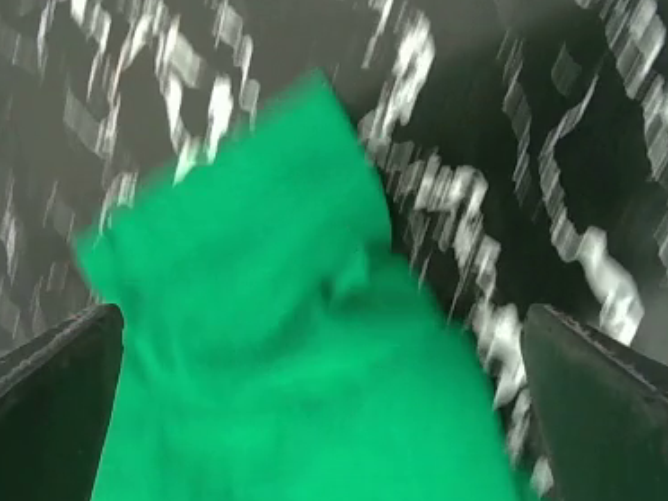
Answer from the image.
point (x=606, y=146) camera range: 318 millimetres
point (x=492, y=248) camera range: 335 millimetres
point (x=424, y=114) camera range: 341 millimetres
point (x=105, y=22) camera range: 391 millimetres
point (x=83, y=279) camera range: 404 millimetres
